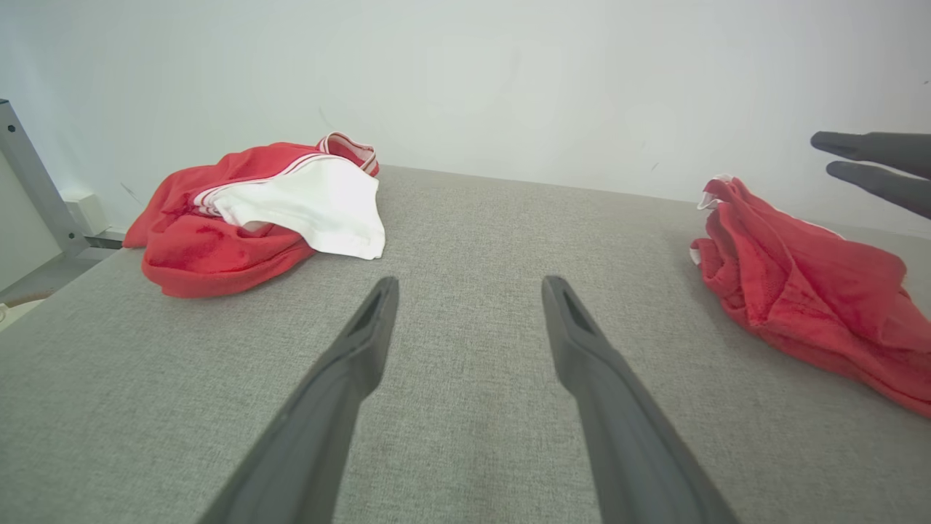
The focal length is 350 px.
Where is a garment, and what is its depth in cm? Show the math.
Location: (800, 290)
Opposite edges: (791, 356), (847, 240)
Size in pixels = sqrt((847 - 791)**2 + (356 - 240)**2) = 129 px
Actual size ~ 8.6 cm
Distance from the camera = focal length * actual size / size in pixels = 350 * 8.6 / 129 = 23.3 cm
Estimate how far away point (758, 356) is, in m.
0.234
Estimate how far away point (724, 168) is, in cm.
59.8
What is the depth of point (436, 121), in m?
0.604
